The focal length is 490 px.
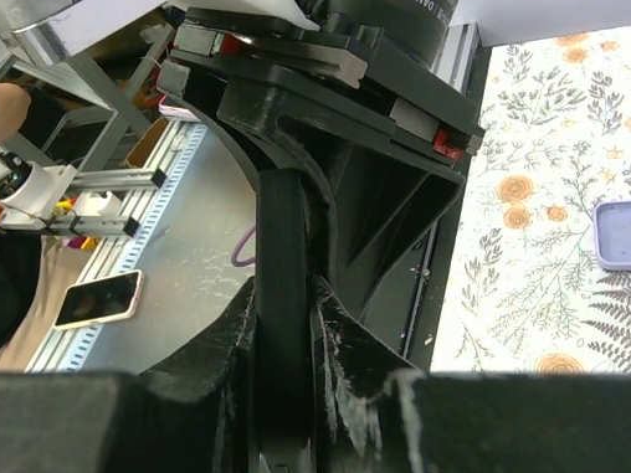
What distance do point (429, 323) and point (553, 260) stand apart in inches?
5.51

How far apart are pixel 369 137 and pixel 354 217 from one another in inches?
1.61

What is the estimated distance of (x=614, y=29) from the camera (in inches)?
24.98

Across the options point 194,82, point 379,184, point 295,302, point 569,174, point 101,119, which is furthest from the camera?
point 101,119

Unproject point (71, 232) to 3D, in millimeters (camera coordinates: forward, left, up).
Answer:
(897, 464, 7)

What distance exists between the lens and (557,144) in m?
0.57

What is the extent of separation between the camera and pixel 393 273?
571mm

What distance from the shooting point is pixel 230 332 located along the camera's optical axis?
0.315ft

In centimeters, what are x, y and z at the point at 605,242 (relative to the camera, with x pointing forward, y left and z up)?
(48.8, -28.3, -0.6)

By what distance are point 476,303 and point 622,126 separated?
265 millimetres

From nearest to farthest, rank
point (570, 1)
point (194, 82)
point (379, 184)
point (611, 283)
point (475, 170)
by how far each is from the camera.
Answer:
point (194, 82) → point (379, 184) → point (611, 283) → point (475, 170) → point (570, 1)

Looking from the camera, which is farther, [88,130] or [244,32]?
[88,130]

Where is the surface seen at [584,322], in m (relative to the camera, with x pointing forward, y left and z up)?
(0.461, -0.247, -0.079)

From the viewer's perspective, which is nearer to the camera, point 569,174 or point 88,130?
point 569,174

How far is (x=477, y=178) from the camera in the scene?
59.7 centimetres

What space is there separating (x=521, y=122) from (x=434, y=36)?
0.52 metres

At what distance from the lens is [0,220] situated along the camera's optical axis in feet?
3.20

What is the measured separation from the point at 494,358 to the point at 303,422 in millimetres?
418

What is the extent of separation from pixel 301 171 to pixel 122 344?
25.28 inches

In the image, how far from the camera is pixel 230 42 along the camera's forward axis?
0.432 feet

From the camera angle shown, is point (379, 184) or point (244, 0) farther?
point (379, 184)

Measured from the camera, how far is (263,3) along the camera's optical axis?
116mm

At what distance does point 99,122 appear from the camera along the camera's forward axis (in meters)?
2.50
